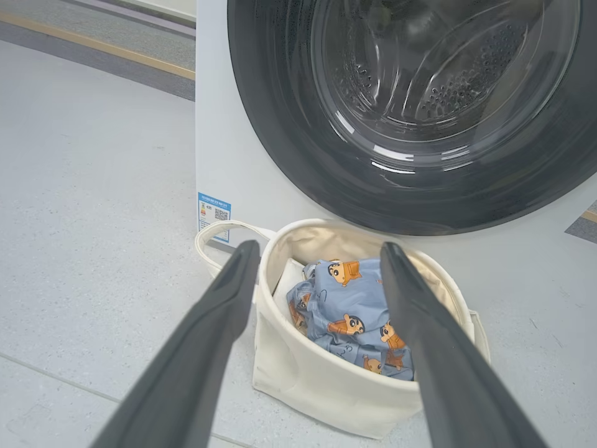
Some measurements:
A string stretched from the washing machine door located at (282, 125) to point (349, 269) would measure twenty-three centimetres.
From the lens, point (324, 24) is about thirty-seven centimetres away.
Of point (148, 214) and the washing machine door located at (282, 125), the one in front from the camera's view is the washing machine door located at (282, 125).
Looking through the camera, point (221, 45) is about forty-one centimetres away.
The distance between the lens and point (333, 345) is forty-one centimetres.
